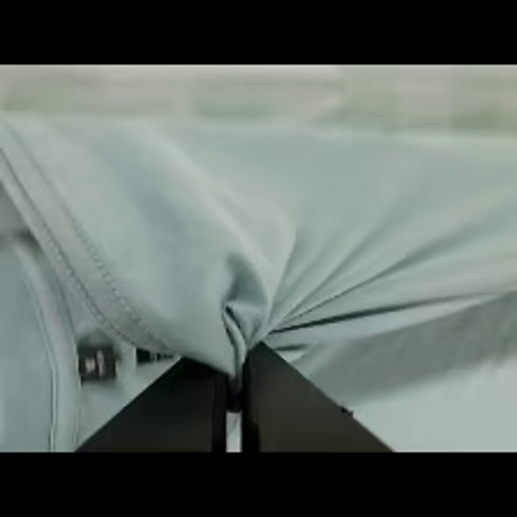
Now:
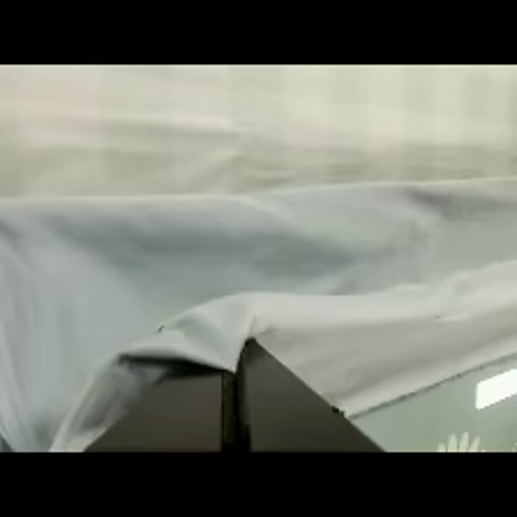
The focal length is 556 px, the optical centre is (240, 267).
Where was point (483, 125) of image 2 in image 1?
out of view
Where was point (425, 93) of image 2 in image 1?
out of view
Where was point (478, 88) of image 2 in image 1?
out of view
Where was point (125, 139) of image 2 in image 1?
[222, 94]
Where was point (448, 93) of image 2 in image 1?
out of view
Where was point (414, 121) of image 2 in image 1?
out of view
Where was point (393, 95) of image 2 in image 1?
out of view
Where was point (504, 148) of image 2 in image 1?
out of view
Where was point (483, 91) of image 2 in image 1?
out of view
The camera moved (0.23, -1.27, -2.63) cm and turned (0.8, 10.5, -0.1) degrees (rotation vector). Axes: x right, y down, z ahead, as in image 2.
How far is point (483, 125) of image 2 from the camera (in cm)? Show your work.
Same point in image 1: out of view, so can't triangulate
Depth ≈ 47.1 cm
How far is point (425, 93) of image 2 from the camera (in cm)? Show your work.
Same point in image 1: out of view, so can't triangulate
Depth ≈ 42.0 cm
